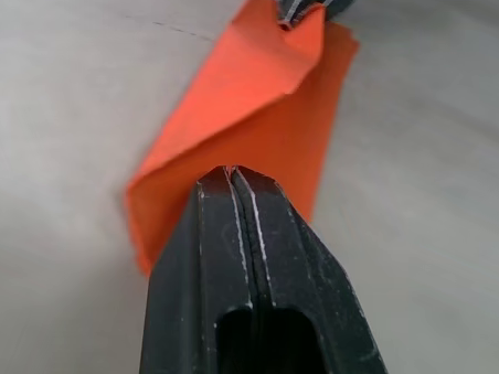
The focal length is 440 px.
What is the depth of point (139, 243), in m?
0.095
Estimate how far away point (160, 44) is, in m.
0.132
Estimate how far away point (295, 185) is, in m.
0.110
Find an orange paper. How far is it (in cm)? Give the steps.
Position in the image: (256, 109)
Edges: (179, 105), (315, 189)
Size in the image = √((315 - 179)² + (189 - 105)²) = 160 px
True size ≈ 4.2 cm
Depth = focal length · true size / size in the image = 440 · 4.2 / 160 = 11.6 cm
